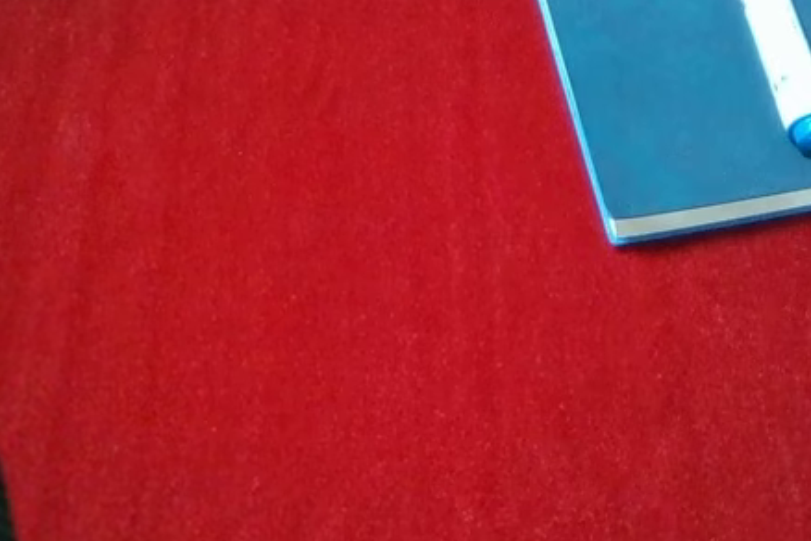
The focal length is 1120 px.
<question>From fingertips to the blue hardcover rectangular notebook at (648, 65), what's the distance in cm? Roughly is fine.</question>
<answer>31</answer>
